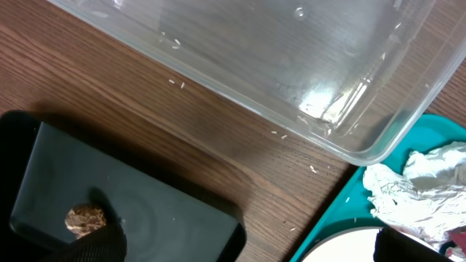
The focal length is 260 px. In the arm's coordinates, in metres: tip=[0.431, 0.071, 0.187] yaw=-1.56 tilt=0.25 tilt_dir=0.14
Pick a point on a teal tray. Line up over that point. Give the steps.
Teal tray: pixel (435, 132)
Going straight down, the gripper lands at: (255, 139)
Offset right in the picture ≈ 0.184 m
Offset up in the picture ≈ 0.013 m
Picture right, in the arm's axes = (cos(yaw), sin(yaw)) = (cos(-1.56), sin(-1.56)) = (0.011, -1.000)
Picture up, in the arm's axes = (-sin(yaw), cos(yaw)) = (1.000, 0.011)
Move = offset right × picture right + offset up × picture up = 0.184 × (0.011, -1.000) + 0.013 × (1.000, 0.011) = (0.015, -0.184) m
Goal = tip + move = (0.431, 0.071) + (0.015, -0.184) = (0.446, -0.113) m
Distance to move = √(0.015² + (-0.184)²) = 0.185 m
Lined up already (within 0.02 m)? 0.185 ≥ 0.02, so no
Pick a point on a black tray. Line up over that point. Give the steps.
Black tray: pixel (55, 173)
Going straight down, the gripper lands at: (255, 139)
Offset right in the picture ≈ -0.230 m
Offset up in the picture ≈ -0.045 m
Picture right, in the arm's axes = (cos(yaw), sin(yaw)) = (cos(-1.56), sin(-1.56)) = (0.011, -1.000)
Picture up, in the arm's axes = (-sin(yaw), cos(yaw)) = (1.000, 0.011)
Move = offset right × picture right + offset up × picture up = -0.230 × (0.011, -1.000) + (-0.045) × (1.000, 0.011) = (-0.048, 0.230) m
Goal = tip + move = (0.431, 0.071) + (-0.048, 0.230) = (0.383, 0.301) m
Distance to move = √((-0.048)² + 0.230²) = 0.235 m
Lined up already (within 0.02 m)? 0.235 ≥ 0.02, so no
